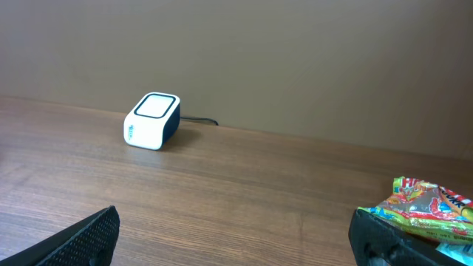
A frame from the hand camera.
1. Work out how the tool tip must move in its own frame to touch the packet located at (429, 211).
right: 26.0 centimeters, then down: 15.7 centimeters, then forward: 17.4 centimeters
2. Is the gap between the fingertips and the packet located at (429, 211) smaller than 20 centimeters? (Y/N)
N
